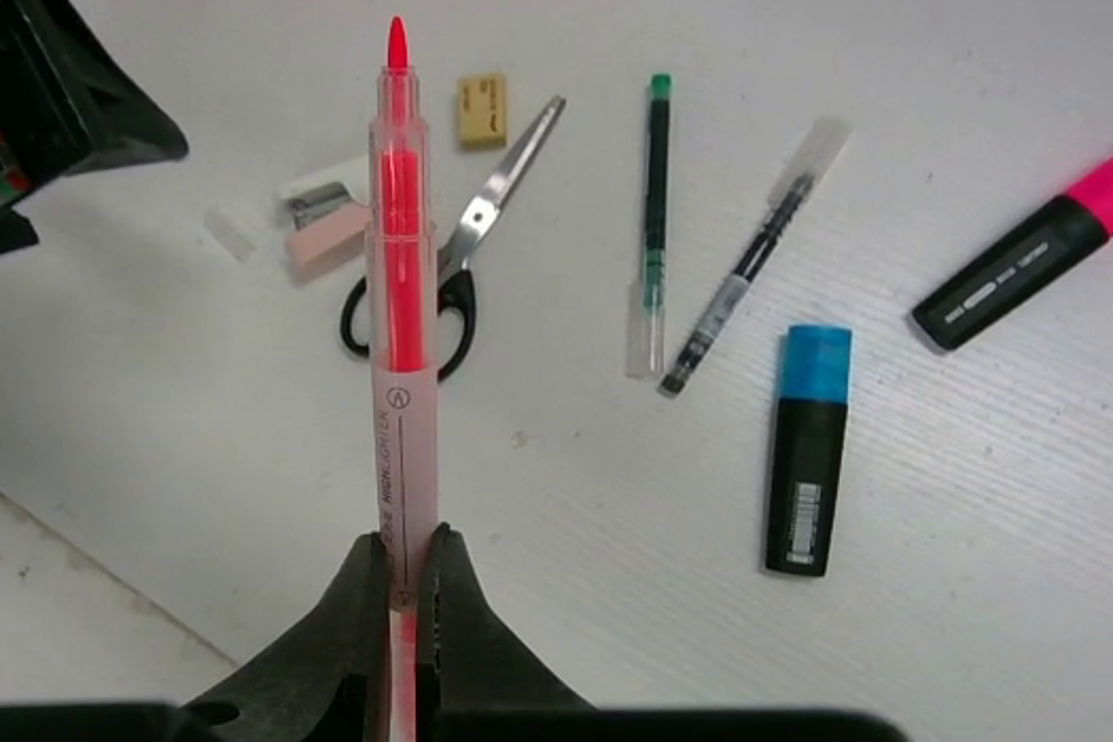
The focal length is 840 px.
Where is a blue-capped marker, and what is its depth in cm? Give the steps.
Position in the image: (815, 378)
Opposite edges: (794, 572), (821, 328)
Span in pixels = sqrt((821 - 794)**2 + (572 - 328)**2) = 245 px
Physical span ~ 10.2 cm
Depth = focal length * physical span / span in pixels = 840 * 10.2 / 245 = 35.0 cm
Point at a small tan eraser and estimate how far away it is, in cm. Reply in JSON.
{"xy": [480, 92], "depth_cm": 39.8}
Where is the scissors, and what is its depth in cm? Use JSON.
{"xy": [475, 223], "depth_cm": 39.9}
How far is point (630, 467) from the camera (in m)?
0.371
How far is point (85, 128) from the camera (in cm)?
25.6
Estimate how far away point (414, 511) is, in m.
0.134
